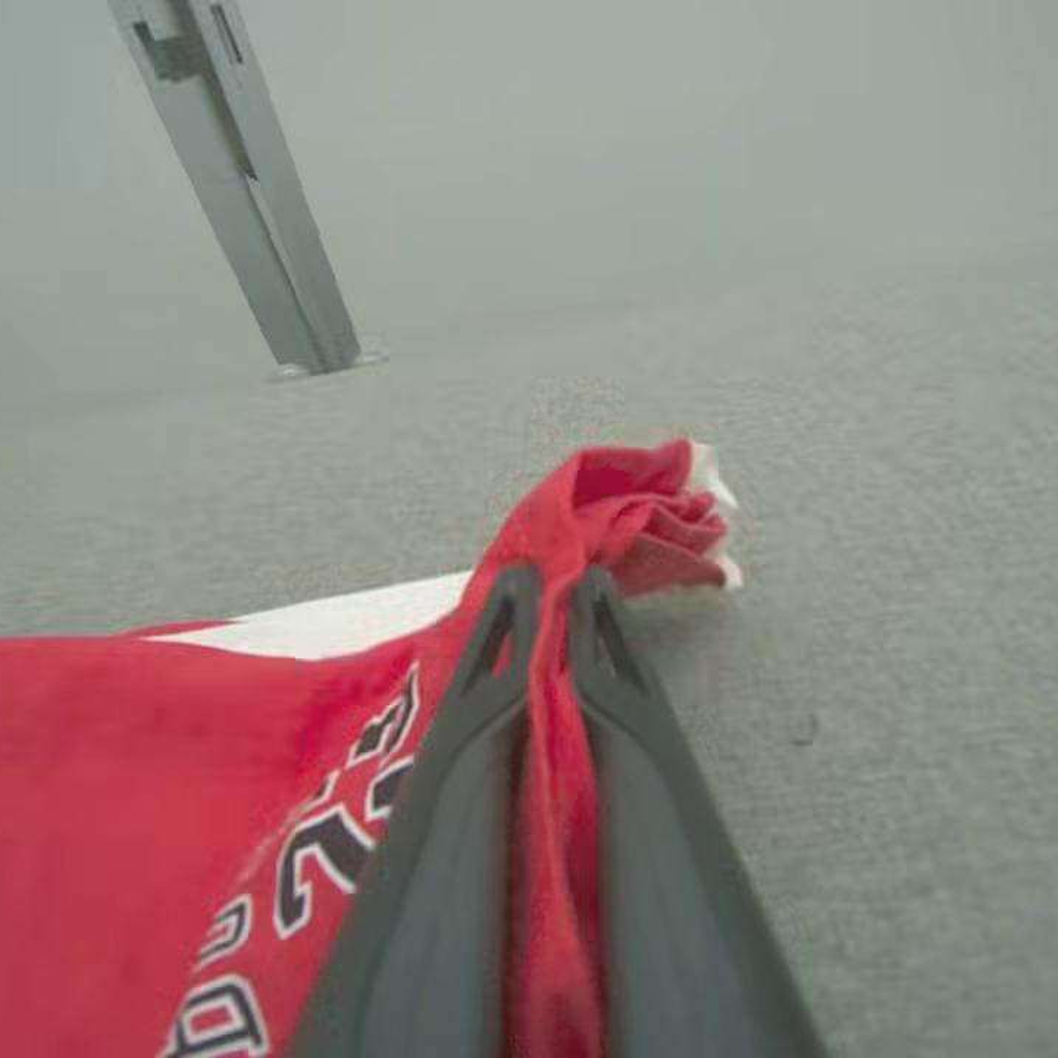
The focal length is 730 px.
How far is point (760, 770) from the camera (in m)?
0.15
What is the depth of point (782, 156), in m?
0.56
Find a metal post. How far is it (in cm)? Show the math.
Pixel: (237, 190)
Edge pixels: (197, 198), (292, 156)
Span in pixels = √((292 − 197)² + (198 − 156)²) = 104 px
True span ≈ 8.1 cm
Distance = focal length × true span ÷ span in pixels = 730 × 8.1 ÷ 104 = 56.9 cm
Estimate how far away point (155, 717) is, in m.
0.16
